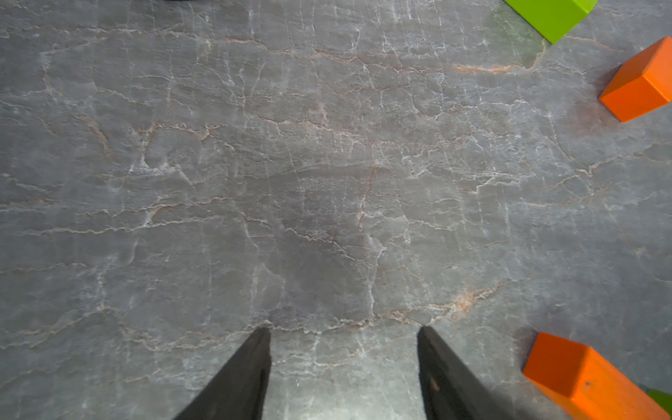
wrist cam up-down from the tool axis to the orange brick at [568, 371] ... down: 45 mm
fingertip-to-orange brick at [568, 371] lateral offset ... right: 125 mm
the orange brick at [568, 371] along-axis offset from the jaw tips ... 15 mm
